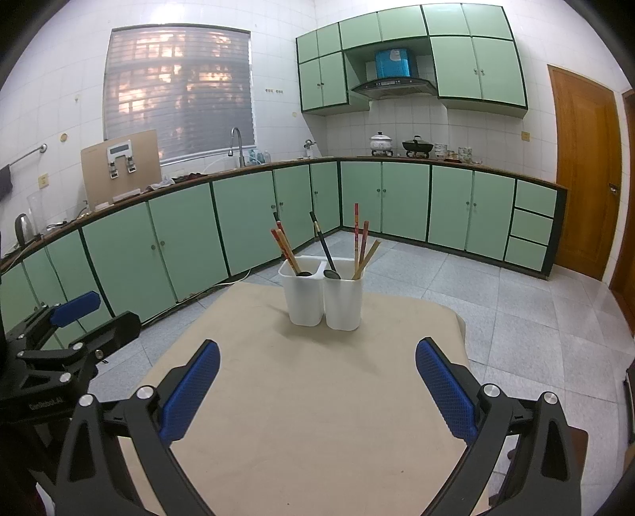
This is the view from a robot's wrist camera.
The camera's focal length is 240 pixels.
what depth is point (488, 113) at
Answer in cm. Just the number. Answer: 151.5
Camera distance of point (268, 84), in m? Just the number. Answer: 1.945
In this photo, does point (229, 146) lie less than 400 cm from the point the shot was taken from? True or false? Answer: True.
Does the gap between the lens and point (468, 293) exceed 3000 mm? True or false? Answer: False.
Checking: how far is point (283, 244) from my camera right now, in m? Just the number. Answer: 0.365
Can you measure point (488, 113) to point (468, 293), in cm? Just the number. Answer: 176.0
